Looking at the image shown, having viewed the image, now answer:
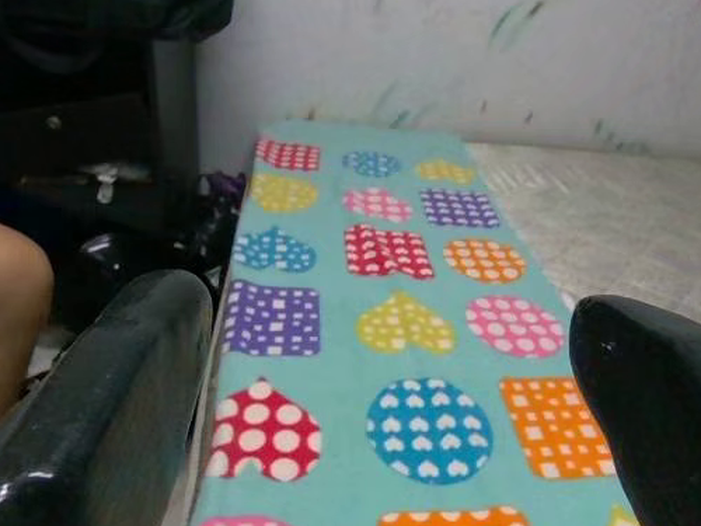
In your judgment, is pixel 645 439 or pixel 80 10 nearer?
pixel 645 439

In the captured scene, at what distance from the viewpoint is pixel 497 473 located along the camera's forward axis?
55.9 cm

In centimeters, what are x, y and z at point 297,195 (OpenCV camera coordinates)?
(-9.3, -12.0, 102.5)

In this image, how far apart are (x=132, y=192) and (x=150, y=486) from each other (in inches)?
42.58

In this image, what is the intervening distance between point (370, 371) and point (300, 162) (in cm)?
59.6

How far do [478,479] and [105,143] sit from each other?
0.828 m

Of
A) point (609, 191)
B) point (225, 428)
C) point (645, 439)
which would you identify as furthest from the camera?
point (609, 191)

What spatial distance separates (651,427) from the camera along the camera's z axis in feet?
0.254

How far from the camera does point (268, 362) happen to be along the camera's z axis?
666mm

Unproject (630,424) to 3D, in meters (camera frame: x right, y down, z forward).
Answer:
(0.042, 0.024, 0.083)

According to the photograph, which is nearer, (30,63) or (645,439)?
(645,439)

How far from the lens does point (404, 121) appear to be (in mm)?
1419

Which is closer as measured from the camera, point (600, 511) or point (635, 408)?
point (635, 408)

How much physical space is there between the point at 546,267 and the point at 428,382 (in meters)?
0.369

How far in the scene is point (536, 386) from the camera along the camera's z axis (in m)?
0.675

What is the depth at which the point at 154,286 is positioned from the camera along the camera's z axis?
9.0cm

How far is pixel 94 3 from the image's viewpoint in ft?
2.803

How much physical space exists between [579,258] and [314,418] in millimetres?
585

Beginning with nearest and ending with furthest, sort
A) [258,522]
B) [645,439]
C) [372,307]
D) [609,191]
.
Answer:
[645,439] < [258,522] < [372,307] < [609,191]

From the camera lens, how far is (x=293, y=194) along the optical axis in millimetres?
1023

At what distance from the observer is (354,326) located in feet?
2.421

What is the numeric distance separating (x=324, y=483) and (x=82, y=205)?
77.9 cm

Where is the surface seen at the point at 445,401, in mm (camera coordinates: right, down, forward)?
(107, 157, 637)
